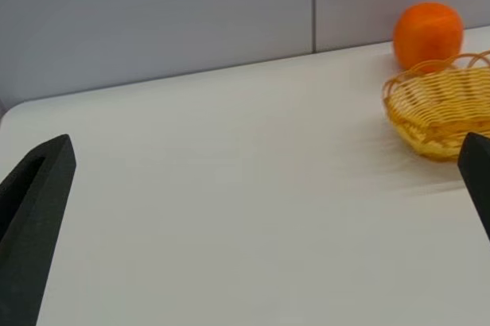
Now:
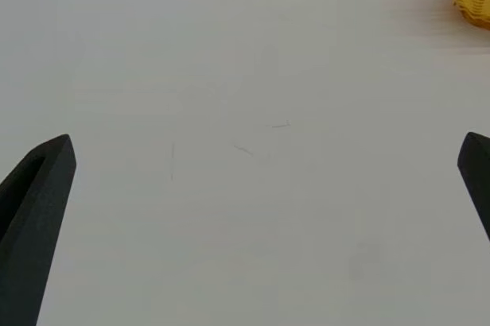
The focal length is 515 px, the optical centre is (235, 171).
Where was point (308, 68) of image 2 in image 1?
[280, 231]
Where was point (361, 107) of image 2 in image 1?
[328, 276]
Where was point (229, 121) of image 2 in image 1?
[221, 306]
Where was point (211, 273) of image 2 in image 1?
out of view
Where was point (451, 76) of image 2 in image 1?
[401, 227]
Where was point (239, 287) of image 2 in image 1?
out of view
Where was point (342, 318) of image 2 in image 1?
out of view
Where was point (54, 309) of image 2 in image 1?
out of view
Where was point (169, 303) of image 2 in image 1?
out of view
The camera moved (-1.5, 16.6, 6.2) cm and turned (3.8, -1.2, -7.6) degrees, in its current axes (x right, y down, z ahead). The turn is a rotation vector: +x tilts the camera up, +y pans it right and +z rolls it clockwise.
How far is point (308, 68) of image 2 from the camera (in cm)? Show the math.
Match in image 1: (280, 231)
Lens distortion: small
Corrected for the turn = (280, 231) rotated by (-3.8, 1.2, 7.6) degrees = (281, 272)
Parallax in y = 272 - 68 = 204 px
Pixels from centre = 272 - 171 = 101 px
Depth = (focal length · move down - pixels from centre · move ahead) / parallax = (515 · 16.6 - 101 · 6.2) / 204 = (8549 - 626.2) / 204 = 7922.8 / 204 = 38.8 cm
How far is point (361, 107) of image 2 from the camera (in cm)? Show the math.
Match in image 1: (328, 276)
Lens distortion: small
Corrected for the turn = (328, 276) rotated by (-3.8, 1.2, 7.6) degrees = (323, 325)
Parallax in y = 325 - 107 = 218 px
Pixels from centre = 325 - 171 = 154 px
Depth = (focal length · move down - pixels from centre · move ahead) / parallax = (515 · 16.6 - 154 · 6.2) / 218 = (8549 - 954.8) / 218 = 7594.2 / 218 = 34.8 cm
